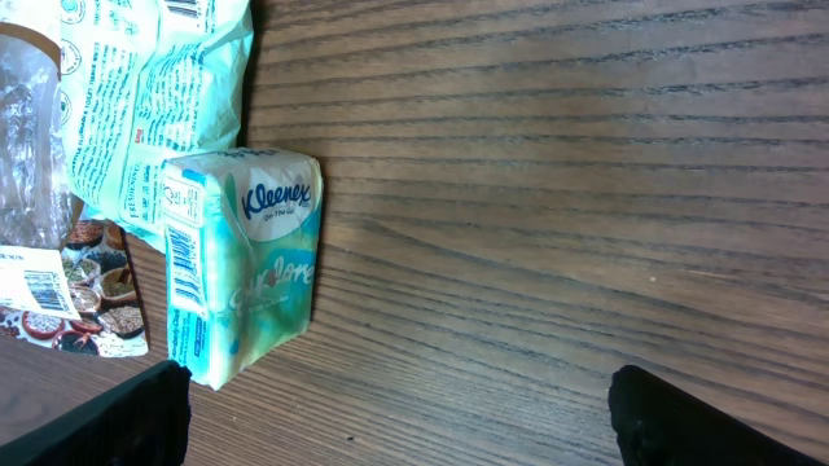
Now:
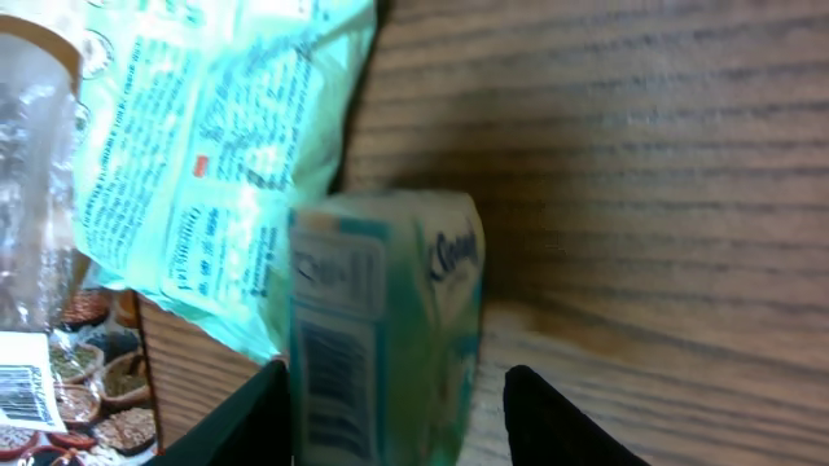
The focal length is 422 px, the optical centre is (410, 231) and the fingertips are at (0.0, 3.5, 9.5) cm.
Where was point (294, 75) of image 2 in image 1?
[192, 74]
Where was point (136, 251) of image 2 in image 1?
[104, 193]
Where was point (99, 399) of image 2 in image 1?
[99, 297]
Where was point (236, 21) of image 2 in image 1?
[158, 32]
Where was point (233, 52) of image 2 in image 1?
[156, 55]
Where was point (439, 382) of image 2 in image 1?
[265, 273]
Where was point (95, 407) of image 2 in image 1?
[97, 302]
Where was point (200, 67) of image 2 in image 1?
[137, 65]
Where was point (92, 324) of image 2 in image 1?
[90, 245]
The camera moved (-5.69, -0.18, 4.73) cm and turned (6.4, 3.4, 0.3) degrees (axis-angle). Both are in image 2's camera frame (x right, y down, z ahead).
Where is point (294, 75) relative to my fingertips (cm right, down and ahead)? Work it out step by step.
Same point in image 1: (192, 74)
Lens distortion: small
With the camera's turn undone = (192, 74) rotated by (-6.4, -3.4, -0.3) degrees = (167, 123)
Shift in x = 167 - 294 = -127 px
Pixels from centre = 167 - 410 = -243 px
Depth = (focal length · move right - pixels from centre · move ahead) / shift = (422 · (-5.69) - (-243) · 4.73) / (-127) = (-2401.18 - (-1149.39)) / (-127) = -1251.79 / (-127) = 9.9 cm
Right of the camera = (x - centre x) · depth / focal length = (294 - 410) · 9.9 / 422 = -2.7 cm
Down from the camera = (y - centre y) · depth / focal length = (75 - 231) · 9.9 / 422 = -3.7 cm
Offset = (right, down, depth) - fingertips = (-2.7, -3.7, 9.9) - (0.0, 3.5, 9.5) = (-2.7, -7.2, 0.4) cm
Between the fingers? no
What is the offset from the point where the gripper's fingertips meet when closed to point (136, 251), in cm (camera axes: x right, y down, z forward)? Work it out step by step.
Same point in image 1: (104, 193)
Lens distortion: small
With the camera's turn undone = (104, 193) rotated by (-6.4, -3.4, -0.3) degrees = (65, 241)
Shift in x = 65 - 136 = -71 px
Pixels from centre = 65 - 410 = -345 px
Depth = (focal length · move right - pixels from centre · move ahead) / shift = (422 · (-5.69) - (-345) · 4.73) / (-71) = (-2401.18 - (-1631.85)) / (-71) = -769.33 / (-71) = 10.8 cm
Right of the camera = (x - centre x) · depth / focal length = (136 - 410) · 10.8 / 422 = -7.0 cm
Down from the camera = (y - centre y) · depth / focal length = (251 - 231) · 10.8 / 422 = 0.5 cm
Offset = (right, down, depth) - fingertips = (-7.0, 0.5, 10.8) - (0.0, 3.5, 9.5) = (-7.0, -3.0, 1.3) cm
Between the fingers? no
